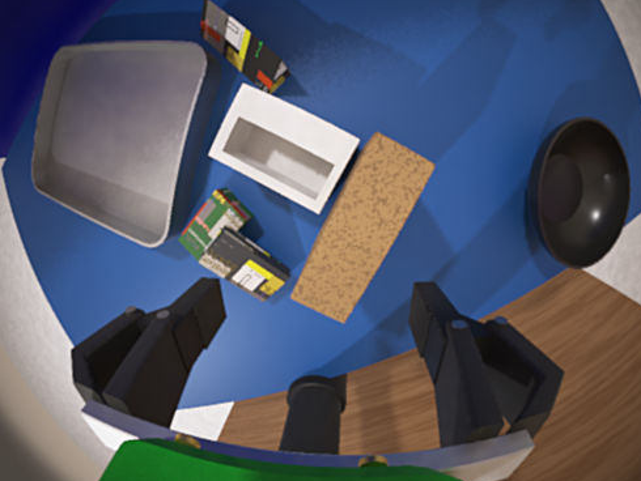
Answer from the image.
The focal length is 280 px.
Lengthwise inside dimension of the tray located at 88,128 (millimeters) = 344
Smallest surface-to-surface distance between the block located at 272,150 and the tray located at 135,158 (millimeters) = 54
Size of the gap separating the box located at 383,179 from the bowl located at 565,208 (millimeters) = 142
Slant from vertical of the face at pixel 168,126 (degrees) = 90
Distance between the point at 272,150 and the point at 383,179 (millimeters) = 152
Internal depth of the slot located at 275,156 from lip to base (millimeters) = 45
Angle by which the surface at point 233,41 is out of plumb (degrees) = 38
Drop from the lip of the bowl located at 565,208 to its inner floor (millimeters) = 60
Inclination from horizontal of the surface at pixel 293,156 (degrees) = 0
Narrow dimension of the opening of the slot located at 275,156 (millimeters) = 34
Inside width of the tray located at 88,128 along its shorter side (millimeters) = 239
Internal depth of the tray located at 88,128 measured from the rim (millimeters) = 36
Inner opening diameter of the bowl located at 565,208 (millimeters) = 171
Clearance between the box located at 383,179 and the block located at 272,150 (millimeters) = 6
